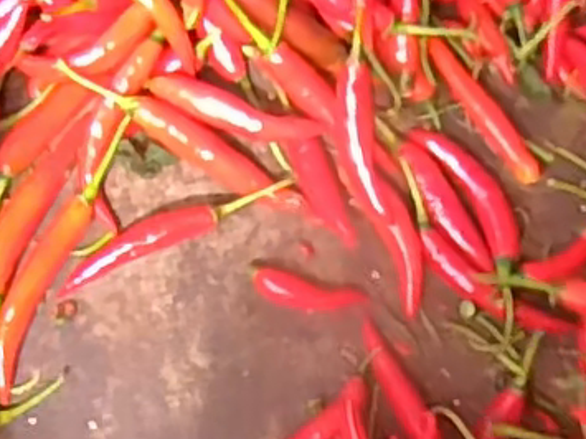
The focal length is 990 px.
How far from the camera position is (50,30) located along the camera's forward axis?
1.878 ft

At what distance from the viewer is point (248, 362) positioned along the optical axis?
557 mm

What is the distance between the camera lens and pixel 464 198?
1.905 ft

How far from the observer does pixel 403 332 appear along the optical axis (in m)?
0.57

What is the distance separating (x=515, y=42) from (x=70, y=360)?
1.047ft

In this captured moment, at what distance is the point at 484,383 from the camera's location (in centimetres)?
56.5

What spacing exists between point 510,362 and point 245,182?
178mm

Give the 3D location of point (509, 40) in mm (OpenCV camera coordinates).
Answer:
(126, -106, 603)

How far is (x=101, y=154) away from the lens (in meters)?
0.56

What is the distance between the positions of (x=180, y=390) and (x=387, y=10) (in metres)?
0.24

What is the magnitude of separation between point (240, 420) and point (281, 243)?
0.10 meters

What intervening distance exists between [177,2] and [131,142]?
0.269ft

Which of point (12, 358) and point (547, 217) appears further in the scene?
point (547, 217)

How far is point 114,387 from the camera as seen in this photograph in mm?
544

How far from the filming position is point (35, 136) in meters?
0.56

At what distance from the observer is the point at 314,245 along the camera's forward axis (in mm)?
576

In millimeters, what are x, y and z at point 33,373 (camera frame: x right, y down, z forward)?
(-144, 86, 538)

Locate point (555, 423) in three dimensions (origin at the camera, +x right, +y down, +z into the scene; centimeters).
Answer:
(14.0, 11.0, 55.2)

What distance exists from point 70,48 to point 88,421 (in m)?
0.22
